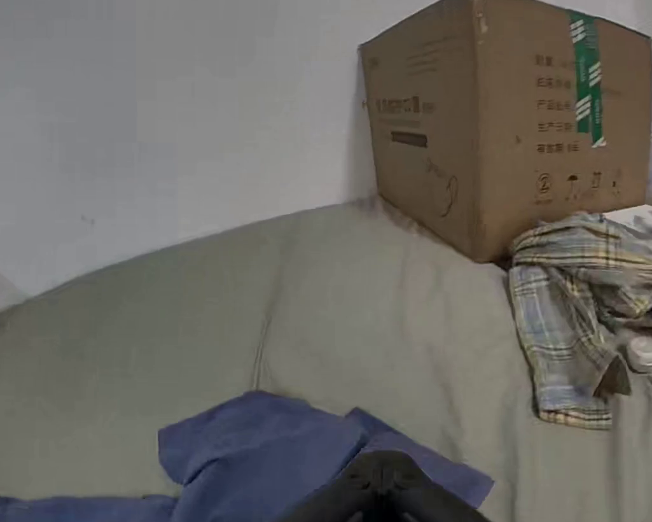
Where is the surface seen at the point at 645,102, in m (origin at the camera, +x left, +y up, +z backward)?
(-0.700, 0.399, -0.556)

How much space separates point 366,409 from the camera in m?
0.358

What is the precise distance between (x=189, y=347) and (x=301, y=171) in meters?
0.714

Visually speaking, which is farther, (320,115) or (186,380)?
(320,115)

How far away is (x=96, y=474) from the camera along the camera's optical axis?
12.52 inches

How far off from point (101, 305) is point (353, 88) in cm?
91.6

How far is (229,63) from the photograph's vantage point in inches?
37.00

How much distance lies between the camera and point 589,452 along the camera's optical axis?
9.39 inches

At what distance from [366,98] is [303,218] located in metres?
0.421

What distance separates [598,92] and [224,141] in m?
0.957

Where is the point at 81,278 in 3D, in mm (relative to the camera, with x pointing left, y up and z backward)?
(783, -31, -998)

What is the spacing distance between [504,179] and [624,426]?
0.453 m

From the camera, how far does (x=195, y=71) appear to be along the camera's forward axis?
926 mm

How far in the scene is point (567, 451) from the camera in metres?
0.248

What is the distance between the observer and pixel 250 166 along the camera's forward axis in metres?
1.062

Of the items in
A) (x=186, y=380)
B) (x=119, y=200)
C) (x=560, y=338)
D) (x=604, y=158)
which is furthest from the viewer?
(x=119, y=200)

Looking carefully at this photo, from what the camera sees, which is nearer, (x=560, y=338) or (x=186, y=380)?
(x=560, y=338)

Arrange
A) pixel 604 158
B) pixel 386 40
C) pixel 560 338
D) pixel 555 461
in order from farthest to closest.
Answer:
1. pixel 386 40
2. pixel 604 158
3. pixel 560 338
4. pixel 555 461

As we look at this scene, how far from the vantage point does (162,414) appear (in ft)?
1.315

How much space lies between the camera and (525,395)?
0.325m

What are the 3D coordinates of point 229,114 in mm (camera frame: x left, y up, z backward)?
(287, 429, -994)

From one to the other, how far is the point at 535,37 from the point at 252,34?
764 millimetres

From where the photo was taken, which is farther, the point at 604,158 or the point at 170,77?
the point at 170,77
